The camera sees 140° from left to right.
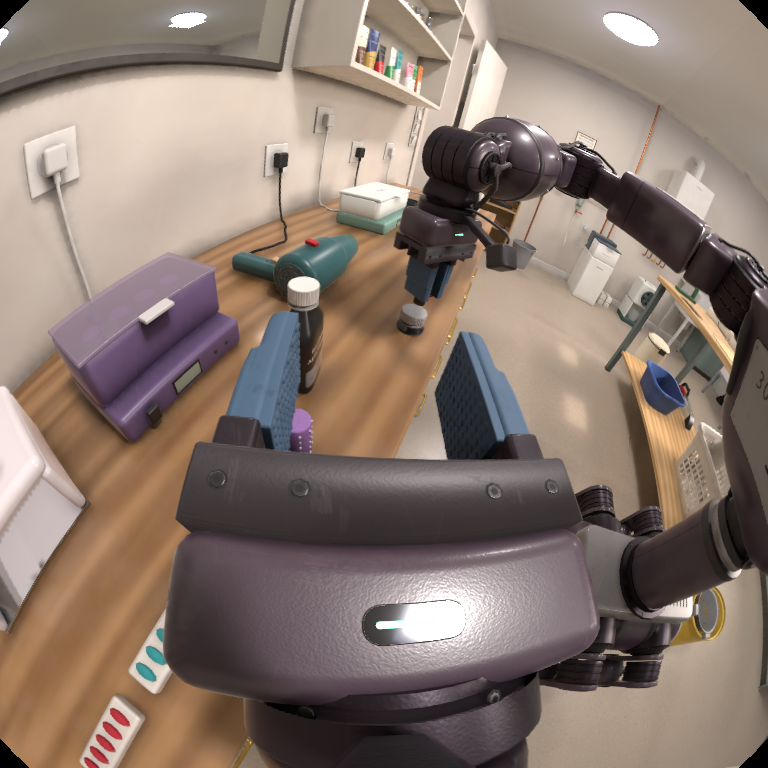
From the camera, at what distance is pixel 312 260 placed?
1.388 feet

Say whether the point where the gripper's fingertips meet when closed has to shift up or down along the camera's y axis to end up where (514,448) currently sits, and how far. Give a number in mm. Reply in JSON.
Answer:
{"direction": "down", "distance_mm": 30}

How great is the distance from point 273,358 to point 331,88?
3.229ft

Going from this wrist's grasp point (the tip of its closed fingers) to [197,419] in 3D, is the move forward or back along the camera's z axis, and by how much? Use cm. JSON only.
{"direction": "forward", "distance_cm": 16.9}

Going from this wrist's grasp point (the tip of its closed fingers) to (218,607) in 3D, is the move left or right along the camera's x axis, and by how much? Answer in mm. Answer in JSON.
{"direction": "left", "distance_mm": 25}

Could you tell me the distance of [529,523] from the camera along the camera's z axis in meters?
0.062

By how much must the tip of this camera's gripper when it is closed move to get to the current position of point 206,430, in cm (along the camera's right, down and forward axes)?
(-18.3, 6.0, 16.3)

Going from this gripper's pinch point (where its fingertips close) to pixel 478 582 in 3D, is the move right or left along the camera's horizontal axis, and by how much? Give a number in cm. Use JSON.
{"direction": "right", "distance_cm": 2.2}

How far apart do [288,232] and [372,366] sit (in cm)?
48.9

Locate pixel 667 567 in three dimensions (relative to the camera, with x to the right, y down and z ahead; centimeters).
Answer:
(50.4, 32.6, 32.8)

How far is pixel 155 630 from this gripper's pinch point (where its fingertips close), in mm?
265

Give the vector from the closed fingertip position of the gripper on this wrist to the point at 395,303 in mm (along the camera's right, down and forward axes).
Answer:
(23, -125, 390)

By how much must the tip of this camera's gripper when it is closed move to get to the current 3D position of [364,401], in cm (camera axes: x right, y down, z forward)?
(-1.9, 3.2, 23.1)

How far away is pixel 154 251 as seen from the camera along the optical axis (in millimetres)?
441

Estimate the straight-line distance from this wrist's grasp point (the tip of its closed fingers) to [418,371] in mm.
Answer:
287

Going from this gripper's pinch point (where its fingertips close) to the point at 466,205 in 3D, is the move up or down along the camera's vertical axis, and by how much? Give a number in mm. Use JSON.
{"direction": "up", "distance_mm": 181}

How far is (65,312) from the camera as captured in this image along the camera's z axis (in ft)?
1.004

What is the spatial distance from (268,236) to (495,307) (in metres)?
2.007

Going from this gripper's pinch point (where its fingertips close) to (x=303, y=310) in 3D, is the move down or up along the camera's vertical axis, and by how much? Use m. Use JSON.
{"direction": "up", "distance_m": 0.058}

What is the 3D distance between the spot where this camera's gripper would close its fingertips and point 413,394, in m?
0.257
